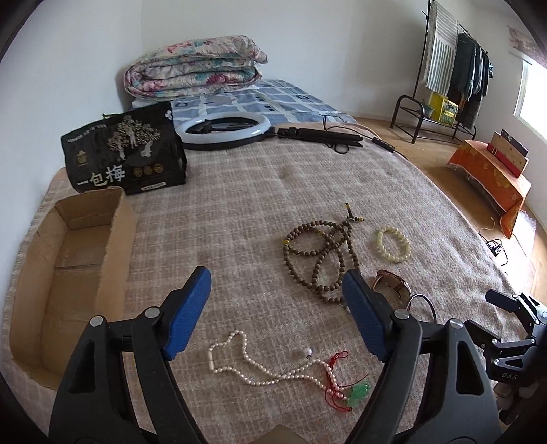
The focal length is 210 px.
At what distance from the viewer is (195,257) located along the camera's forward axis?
0.24 m

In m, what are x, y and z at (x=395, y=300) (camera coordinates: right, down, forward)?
(0.144, 0.101, 0.204)

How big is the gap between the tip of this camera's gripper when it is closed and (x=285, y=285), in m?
0.10

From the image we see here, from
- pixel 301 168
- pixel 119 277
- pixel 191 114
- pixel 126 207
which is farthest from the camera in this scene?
pixel 191 114

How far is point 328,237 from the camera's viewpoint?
0.840ft

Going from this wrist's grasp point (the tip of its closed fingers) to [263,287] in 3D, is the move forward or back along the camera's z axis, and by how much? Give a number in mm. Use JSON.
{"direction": "forward", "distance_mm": 86}

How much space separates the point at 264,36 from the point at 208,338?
1685 mm

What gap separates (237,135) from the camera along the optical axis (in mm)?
424

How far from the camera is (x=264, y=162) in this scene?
1.308ft

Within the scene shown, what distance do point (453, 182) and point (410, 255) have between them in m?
1.42

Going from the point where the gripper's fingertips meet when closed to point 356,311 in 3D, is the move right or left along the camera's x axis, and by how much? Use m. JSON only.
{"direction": "right", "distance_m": 0.039}

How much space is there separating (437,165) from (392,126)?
0.67m

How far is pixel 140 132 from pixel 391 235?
415 mm

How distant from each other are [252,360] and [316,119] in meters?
0.70

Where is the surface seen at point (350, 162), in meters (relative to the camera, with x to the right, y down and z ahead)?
(0.165, -0.113, 0.423)

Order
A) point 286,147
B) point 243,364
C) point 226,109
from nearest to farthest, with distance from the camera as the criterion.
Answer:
point 243,364 < point 286,147 < point 226,109

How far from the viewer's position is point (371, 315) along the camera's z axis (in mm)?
73

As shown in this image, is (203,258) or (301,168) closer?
(203,258)

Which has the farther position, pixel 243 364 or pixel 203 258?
pixel 203 258

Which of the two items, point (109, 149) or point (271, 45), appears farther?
point (271, 45)

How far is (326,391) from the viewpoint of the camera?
13.5 cm

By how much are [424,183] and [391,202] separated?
153mm

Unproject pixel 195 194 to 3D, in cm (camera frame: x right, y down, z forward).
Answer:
(-12.7, -3.3, 32.1)

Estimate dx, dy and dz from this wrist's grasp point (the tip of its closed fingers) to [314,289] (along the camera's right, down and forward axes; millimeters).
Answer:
(42, 44, 80)

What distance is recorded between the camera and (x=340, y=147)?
477 mm

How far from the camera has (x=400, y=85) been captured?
1.60m

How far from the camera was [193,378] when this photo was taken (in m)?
0.14
